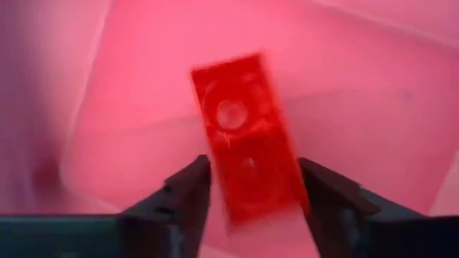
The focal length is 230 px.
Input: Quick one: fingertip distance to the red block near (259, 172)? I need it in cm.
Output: About 1.7 centimetres.
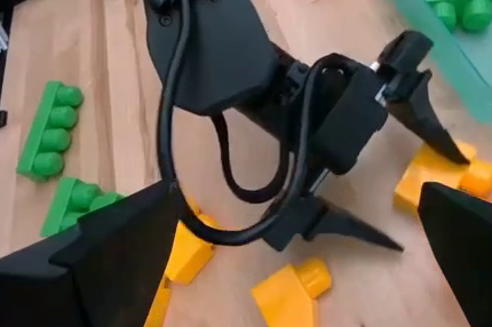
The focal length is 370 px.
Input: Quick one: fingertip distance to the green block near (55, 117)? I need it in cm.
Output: About 43.5 centimetres.
